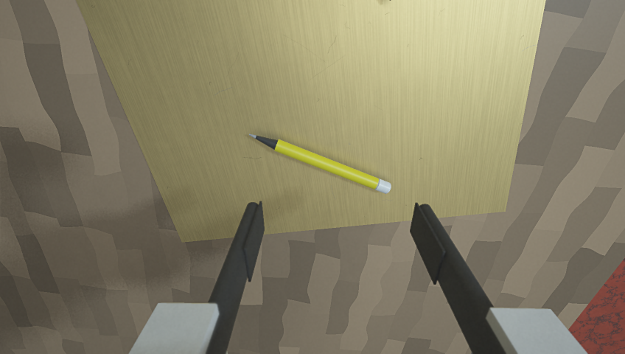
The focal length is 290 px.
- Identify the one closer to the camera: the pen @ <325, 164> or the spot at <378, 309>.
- The pen @ <325, 164>.
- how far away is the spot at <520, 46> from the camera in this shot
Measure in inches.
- 6.4 in.
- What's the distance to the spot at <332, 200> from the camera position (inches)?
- 8.3 in.
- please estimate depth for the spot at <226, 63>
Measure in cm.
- 17.1 cm.
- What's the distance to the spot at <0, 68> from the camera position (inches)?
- 7.0 in.
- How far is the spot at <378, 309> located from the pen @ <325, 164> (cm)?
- 16.0 cm.
